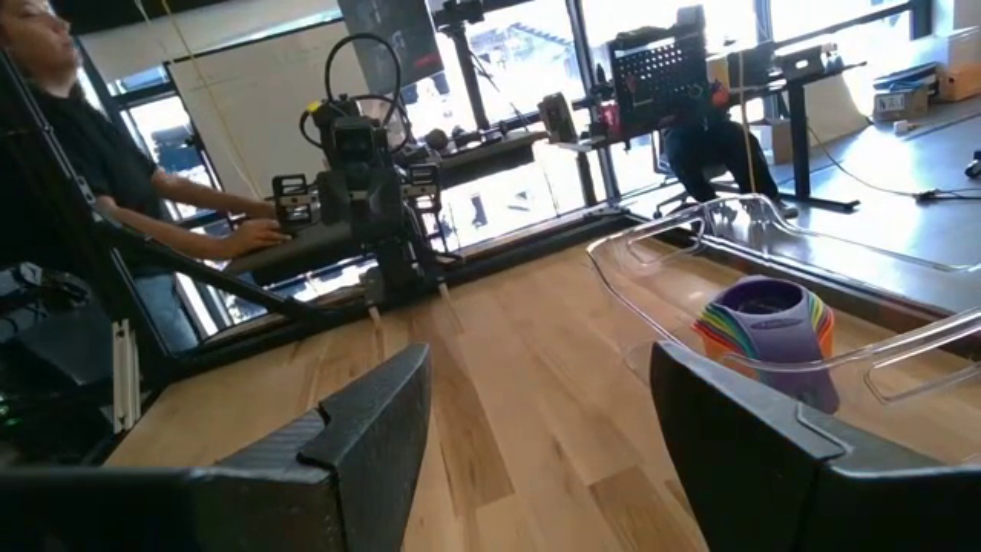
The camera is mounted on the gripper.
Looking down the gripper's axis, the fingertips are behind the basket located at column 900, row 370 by 20.5 cm.
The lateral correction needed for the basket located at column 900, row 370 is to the right.
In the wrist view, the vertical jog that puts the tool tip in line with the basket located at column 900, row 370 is 12.5 cm down.
